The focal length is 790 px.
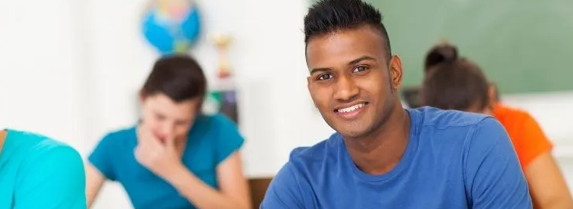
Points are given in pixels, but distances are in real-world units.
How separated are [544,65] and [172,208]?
206 cm

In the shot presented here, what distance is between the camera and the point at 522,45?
3.76 m

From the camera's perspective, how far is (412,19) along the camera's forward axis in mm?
3995

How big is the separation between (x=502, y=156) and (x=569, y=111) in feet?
7.78

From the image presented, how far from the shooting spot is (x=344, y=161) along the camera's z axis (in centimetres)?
165

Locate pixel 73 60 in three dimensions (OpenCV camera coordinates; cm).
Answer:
(-127, -26, 474)

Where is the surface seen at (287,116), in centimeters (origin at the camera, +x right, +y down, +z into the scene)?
(1, 7, 450)

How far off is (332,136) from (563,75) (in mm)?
2281

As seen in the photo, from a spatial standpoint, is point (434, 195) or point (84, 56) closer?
point (434, 195)

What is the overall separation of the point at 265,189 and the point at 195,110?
33cm

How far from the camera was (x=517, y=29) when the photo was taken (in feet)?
12.3

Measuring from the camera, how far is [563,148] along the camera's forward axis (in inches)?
145

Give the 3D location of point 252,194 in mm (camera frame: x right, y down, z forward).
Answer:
(-109, 288, 2530)

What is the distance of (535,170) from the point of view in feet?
6.89

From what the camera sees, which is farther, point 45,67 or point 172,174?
point 45,67

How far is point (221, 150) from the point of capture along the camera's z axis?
2595 mm

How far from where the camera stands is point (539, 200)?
6.75 ft

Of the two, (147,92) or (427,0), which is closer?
(147,92)

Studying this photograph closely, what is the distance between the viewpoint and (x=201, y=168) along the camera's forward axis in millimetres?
2592

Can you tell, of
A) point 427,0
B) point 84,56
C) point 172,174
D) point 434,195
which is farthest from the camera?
point 84,56

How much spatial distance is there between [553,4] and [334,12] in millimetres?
2408

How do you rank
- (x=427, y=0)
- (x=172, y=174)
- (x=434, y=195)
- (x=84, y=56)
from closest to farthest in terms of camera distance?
(x=434, y=195) < (x=172, y=174) < (x=427, y=0) < (x=84, y=56)

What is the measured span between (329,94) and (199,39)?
3196 mm
